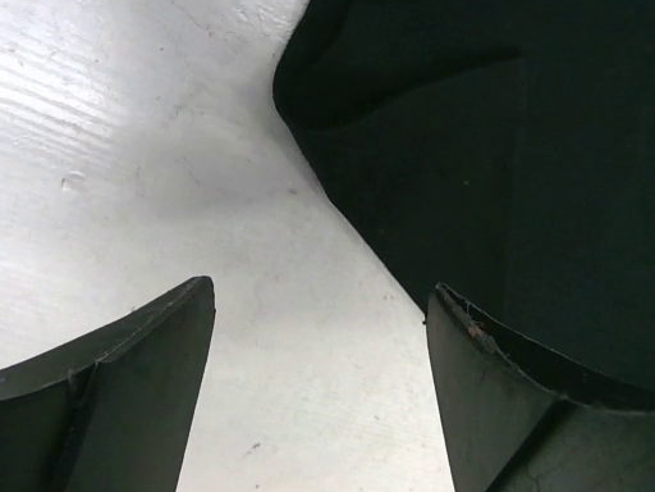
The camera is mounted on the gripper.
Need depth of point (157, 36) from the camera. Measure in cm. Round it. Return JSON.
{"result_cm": 15}

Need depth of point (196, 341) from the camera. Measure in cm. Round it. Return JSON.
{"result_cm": 13}

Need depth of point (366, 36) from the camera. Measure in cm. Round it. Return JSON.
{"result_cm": 16}

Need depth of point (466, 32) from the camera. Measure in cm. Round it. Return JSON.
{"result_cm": 16}

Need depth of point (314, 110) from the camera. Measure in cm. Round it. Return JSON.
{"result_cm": 16}

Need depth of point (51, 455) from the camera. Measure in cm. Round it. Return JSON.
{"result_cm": 7}

